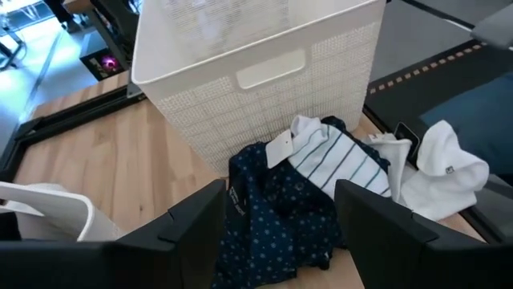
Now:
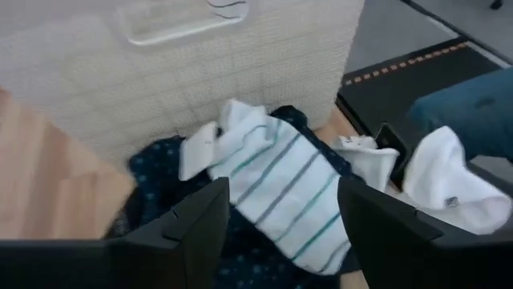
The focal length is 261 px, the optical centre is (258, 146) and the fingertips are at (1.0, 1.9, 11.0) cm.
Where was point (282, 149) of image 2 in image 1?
[333, 142]
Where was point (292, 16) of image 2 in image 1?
[331, 62]
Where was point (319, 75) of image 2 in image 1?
[350, 94]
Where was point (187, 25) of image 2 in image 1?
[271, 74]
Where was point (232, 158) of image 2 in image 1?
[302, 150]
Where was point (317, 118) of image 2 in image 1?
[351, 123]
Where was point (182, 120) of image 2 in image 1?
[260, 131]
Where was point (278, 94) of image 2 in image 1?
[323, 109]
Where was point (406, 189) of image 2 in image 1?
[419, 166]
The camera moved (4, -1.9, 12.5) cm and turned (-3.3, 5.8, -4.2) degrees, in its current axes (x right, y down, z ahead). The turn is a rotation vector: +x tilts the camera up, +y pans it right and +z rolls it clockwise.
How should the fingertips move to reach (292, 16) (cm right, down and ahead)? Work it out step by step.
Match in image 1: (331, 62)
Lens distortion: small
Without the rotation = (331, 62) rotated by (3.3, -5.8, 4.2) degrees = (311, 52)
Disparity in y = 52 - 16 = 36 px
Pixels from centre = 52 - 146 = -94 px
Depth = (focal length * move down - pixels from centre * move ahead) / disparity = (261 * (-1.9) - (-94) * 12.5) / 36 = (-495.9 - (-1175)) / 36 = 679.1 / 36 = 18.9 cm
Right of the camera ~ 2.4 cm
Down from the camera ~ -9.5 cm
Offset = (right, down, depth) - fingertips = (2.4, -9.5, 18.9) - (1.0, 1.9, 11.0) = (1.4, -11.4, 7.9) cm
Between the fingers? no
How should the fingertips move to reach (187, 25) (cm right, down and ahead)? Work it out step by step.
Match in image 1: (271, 74)
Lens distortion: small
Without the rotation = (271, 74) rotated by (3.3, -5.8, 4.2) degrees = (250, 58)
Disparity in x = 250 - 187 = 63 px
Pixels from centre = 250 - 258 = -8 px
Depth = (focal length * move right - pixels from centre * move ahead) / disparity = (261 * 4 - (-8) * 12.5) / 63 = (1044 - (-100)) / 63 = 1144 / 63 = 18.2 cm
Right of the camera = (x - centre x) * depth / focal length = (187 - 258) * 18.2 / 261 = -5.0 cm
Down from the camera = (y - centre y) * depth / focal length = (25 - 146) * 18.2 / 261 = -8.4 cm
Offset = (right, down, depth) - fingertips = (-5.0, -8.4, 18.2) - (1.0, 1.9, 11.0) = (-6.0, -10.3, 7.2) cm
Between the fingers? no
